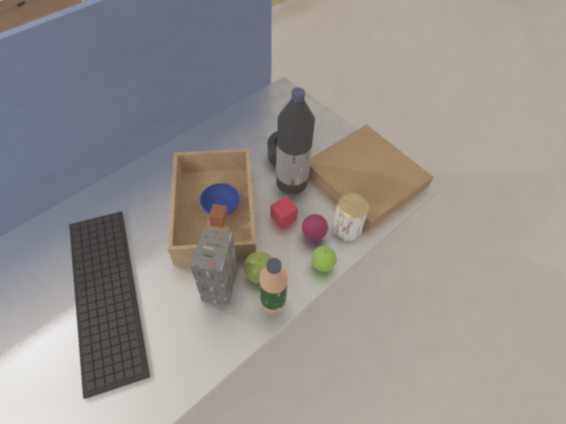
- Of the block at pixel (283,212) and the bottle at pixel (273,286), is the latter farther from the camera? Return a boolean.
= false
- Please tell me the depth of the box at pixel (369,173) as seen from the camera. Report lengths in centimeters. Digits only.
= 115
- Kindly provide the distance between the block at pixel (283,212) and the bowl at pixel (219,197). Report lengths in centimeters. Digits only.
= 19
- How far into the scene is the spot at (327,271), counting from the camera (centimeters)? Digits only.
= 100
- Is distance camera to the bowl at pixel (219,197) smaller than 80 cm? Return a boolean.
= false
- What's the distance from my viewpoint to the spot at (163,138) (centimeters)? Digits only.
= 134
- The spot at (405,158) and the spot at (372,326): which of them is farther from the lens?
= spot at (372,326)
